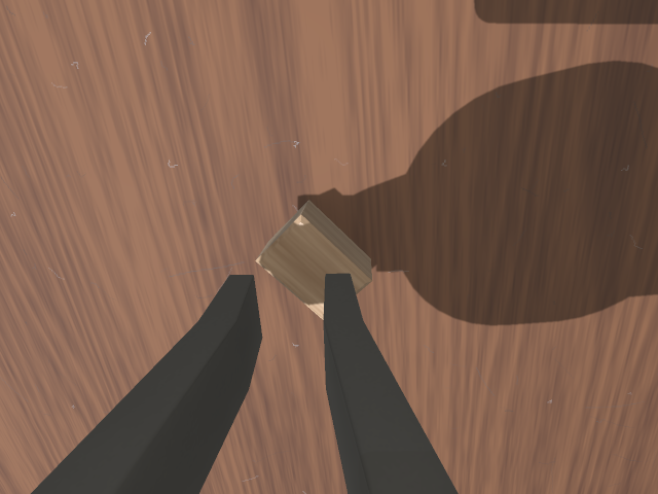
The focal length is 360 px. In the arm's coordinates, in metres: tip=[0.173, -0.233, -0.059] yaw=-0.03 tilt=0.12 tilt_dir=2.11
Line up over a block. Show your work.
Block: at (314, 256)
Going straight down, the gripper lands at: (300, 284)
Gap right in the image: about 0.005 m
Gap up in the image: about 0.009 m
Image right, in the arm's axes = (cos(yaw), sin(yaw)) = (cos(-0.03), sin(-0.03)) = (1.000, -0.030)
Image up, in the arm's axes = (-sin(yaw), cos(yaw)) = (0.030, 1.000)
Move = gap right * image right + gap up * image up = 0.005 * (1.000, -0.030) + 0.009 * (0.030, 1.000) = (0.005, 0.009) m
New position = tip + move = (0.173, -0.233) + (0.005, 0.009) = (0.178, -0.224) m
Length of the move = sqrt(0.005^2 + 0.009^2) = 0.010 m
Lined up already (within 0.02 m)? 0.010 < 0.02, so yes
